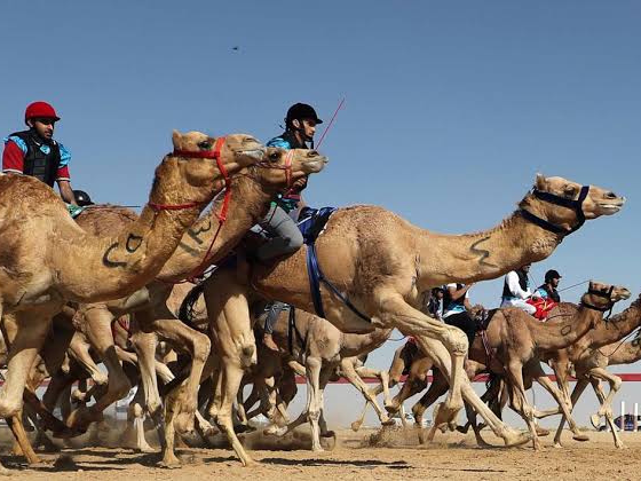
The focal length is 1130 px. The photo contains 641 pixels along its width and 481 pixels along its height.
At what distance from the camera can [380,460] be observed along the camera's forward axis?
12000mm

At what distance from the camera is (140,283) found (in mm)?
8567

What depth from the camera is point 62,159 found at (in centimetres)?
1128

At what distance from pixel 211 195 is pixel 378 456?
5.65m

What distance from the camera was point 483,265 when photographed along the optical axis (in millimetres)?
11270

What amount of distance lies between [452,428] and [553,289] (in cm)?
719

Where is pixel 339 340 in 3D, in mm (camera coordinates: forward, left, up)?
(15212, -253, -1343)

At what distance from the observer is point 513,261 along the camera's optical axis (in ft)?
36.9

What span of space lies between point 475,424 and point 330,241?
7158 mm

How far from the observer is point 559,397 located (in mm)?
16779

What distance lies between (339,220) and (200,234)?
1815 mm

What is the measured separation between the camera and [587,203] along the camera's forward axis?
1116 centimetres

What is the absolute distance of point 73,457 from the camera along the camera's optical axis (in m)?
11.7

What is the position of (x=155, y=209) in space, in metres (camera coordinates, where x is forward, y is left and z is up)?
(8.61, 1.26, 0.24)

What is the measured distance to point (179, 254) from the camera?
33.4ft

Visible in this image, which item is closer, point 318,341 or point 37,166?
point 37,166

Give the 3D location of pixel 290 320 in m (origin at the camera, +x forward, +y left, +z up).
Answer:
(16.07, 0.43, -1.13)

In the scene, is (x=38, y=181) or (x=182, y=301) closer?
(x=38, y=181)

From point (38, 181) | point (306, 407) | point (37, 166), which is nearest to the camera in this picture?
point (38, 181)

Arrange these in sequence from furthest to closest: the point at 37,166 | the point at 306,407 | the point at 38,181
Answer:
1. the point at 306,407
2. the point at 37,166
3. the point at 38,181

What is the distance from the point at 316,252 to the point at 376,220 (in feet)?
2.22

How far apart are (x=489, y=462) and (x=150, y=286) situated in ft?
13.4

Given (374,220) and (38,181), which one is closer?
(38,181)
